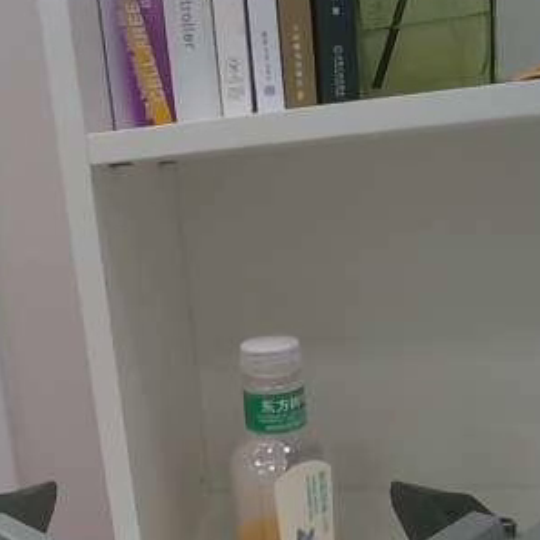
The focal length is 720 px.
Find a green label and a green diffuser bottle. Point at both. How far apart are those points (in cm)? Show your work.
Green label: pixel (280, 411), depth ≈ 46.1 cm
Green diffuser bottle: pixel (426, 20), depth ≈ 47.9 cm
Offset in the image plane ≈ 28.0 cm
Depth offset = 47.9 - 46.1 = 1.8 cm
Total distance = √(offset in the image plane² + depth offset²) = √(28.0² + 1.8²) = 28.1 cm
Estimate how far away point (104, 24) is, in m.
0.47
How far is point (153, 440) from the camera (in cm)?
52.9
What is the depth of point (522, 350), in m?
0.64
